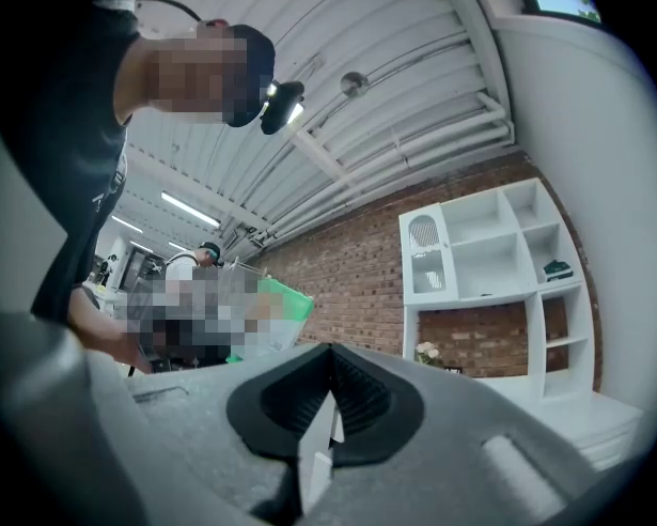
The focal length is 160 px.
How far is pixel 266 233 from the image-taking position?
2892 mm

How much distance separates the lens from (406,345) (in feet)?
2.718

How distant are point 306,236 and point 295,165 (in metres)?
1.152

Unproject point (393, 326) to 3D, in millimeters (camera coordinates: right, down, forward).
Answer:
(530, 522, 1215)

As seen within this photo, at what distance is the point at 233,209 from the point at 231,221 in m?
0.744

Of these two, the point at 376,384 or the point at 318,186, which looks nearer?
the point at 376,384

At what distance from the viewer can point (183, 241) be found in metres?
4.633

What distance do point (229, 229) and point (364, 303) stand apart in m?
3.940

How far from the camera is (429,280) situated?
850mm

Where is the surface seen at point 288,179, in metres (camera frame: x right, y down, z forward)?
(-0.608, -1.279, 2.257)

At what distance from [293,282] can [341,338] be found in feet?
4.032

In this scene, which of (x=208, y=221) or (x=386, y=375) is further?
(x=208, y=221)

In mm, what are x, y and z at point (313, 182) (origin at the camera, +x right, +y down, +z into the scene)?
(-228, -1210, 2256)

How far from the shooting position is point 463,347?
80.4cm

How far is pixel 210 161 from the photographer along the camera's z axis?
2.003m

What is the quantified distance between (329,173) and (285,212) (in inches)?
56.02

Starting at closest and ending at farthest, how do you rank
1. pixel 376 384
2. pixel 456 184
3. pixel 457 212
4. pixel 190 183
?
1. pixel 376 384
2. pixel 457 212
3. pixel 456 184
4. pixel 190 183

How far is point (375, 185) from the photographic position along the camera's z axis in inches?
67.75

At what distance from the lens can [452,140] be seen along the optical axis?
1015 mm

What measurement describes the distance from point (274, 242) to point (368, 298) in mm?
2330

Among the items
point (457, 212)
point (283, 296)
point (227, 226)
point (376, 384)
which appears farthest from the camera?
point (227, 226)

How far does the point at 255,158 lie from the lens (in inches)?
77.04

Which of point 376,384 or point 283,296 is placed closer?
point 376,384
